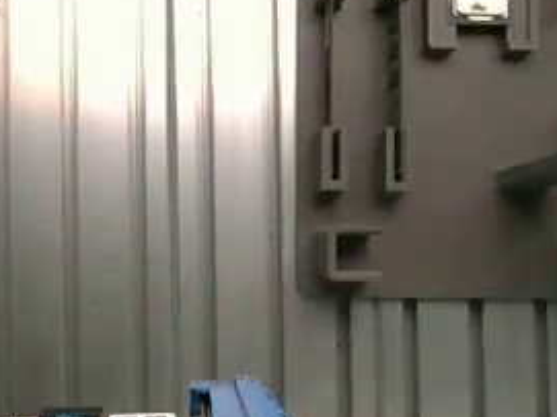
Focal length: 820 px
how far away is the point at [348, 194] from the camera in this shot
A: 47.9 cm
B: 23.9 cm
A: 47.9 cm
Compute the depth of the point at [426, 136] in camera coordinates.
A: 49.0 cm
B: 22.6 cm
A: 49.0 cm
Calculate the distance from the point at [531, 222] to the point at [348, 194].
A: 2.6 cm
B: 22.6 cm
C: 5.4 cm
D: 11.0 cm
D: 11.0 cm
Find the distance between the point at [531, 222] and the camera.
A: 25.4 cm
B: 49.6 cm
B: 49.6 cm
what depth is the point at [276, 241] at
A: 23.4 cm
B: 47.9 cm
B: 47.9 cm
